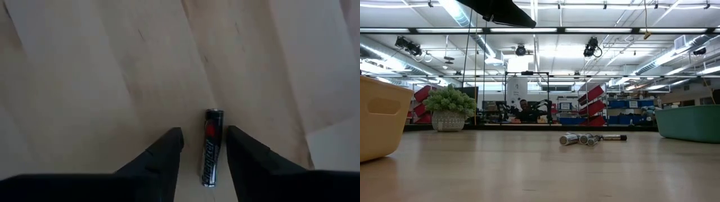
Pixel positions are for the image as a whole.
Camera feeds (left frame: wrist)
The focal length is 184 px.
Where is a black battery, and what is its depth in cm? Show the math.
Location: (212, 147)
Edges: (210, 186), (214, 109)
Size in the image = √((214 - 210)² + (186 - 109)²) = 77 px
Real size ≈ 4.0 cm
Depth = focal length · real size / size in the image = 184 · 4.0 / 77 = 9.6 cm
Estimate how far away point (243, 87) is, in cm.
9.4
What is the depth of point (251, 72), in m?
0.093
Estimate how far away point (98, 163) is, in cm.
9.2
